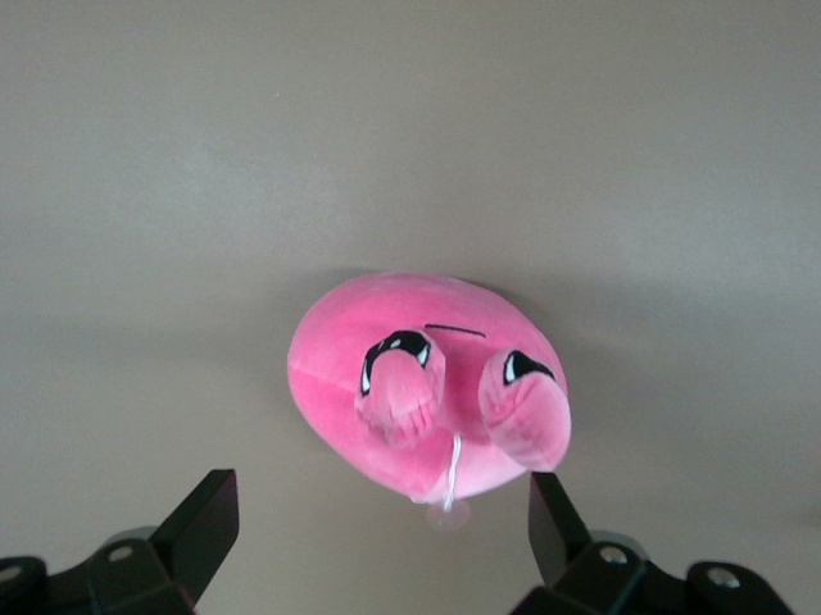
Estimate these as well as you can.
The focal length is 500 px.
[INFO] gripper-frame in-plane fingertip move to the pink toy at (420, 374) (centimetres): 1.3 right / 2.8 up
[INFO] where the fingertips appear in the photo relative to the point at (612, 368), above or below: below
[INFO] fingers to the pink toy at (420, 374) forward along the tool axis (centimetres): 6.7
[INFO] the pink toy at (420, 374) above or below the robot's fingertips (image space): above
